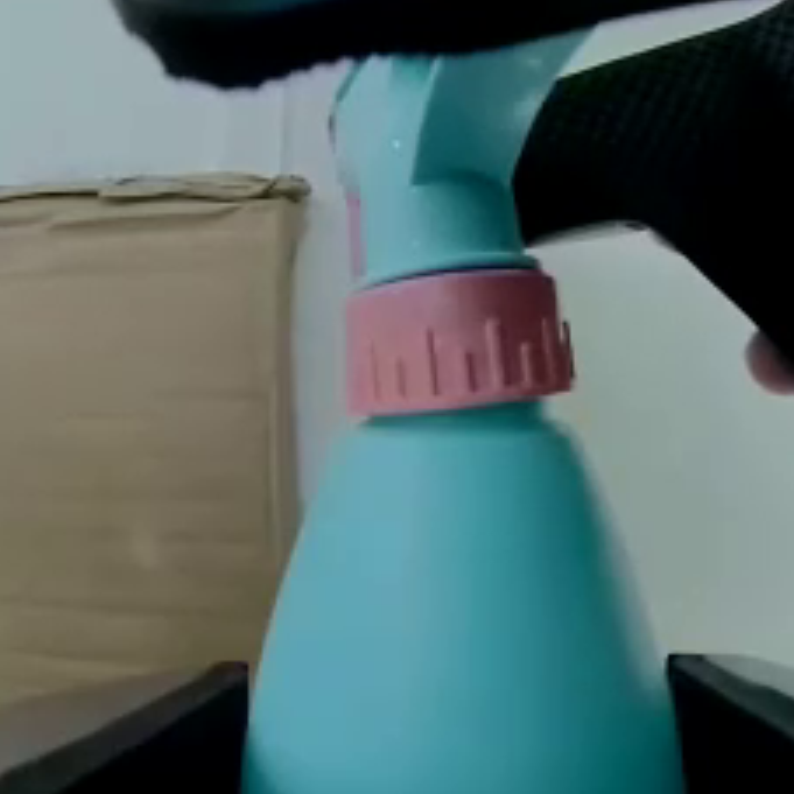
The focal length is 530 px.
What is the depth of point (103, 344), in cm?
15.3
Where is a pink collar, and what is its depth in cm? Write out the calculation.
Location: (463, 344)
Edge pixels: (448, 271), (462, 406)
Size in the image = √((462 − 448)² + (406 − 271)²) = 136 px
Actual size ≈ 1.7 cm
Depth = focal length × actual size ÷ size in the image = 530 × 1.7 ÷ 136 = 6.6 cm
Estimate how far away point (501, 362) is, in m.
0.06
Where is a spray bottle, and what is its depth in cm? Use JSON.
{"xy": [463, 638], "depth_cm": 5.6}
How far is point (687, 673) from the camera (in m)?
0.07
